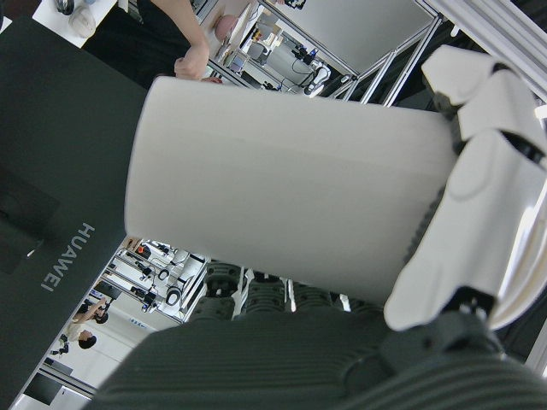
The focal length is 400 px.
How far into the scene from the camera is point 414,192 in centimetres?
10.5

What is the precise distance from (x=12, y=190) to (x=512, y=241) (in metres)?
0.633

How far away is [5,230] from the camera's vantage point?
487 millimetres

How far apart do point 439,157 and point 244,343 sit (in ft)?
0.226

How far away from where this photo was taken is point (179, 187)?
120mm

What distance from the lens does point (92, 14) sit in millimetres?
978

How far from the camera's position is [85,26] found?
97.3 cm

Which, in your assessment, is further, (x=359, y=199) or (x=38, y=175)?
(x=38, y=175)

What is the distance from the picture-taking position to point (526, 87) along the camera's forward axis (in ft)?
0.274

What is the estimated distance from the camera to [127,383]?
7.7 centimetres

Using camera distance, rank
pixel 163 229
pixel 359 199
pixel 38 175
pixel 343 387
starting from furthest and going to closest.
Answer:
pixel 38 175 > pixel 163 229 > pixel 359 199 > pixel 343 387

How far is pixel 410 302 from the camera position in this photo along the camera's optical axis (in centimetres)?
7.8

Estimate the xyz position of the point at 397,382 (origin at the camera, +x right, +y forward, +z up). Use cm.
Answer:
(2.1, 6.8, -3.0)

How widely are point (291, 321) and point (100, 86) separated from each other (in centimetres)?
59.3

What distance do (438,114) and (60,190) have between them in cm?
57.0

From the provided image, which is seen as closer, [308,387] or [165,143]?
[308,387]

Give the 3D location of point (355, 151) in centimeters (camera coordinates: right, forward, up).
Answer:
(2.2, 10.9, 1.6)

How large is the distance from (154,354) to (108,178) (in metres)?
0.540

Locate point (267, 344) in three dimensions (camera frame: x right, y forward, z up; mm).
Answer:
(-2, 86, -30)

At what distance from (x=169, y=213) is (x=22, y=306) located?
54.6 cm

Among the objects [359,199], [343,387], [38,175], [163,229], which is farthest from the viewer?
[38,175]

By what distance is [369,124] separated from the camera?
113 mm

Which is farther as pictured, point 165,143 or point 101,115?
point 101,115
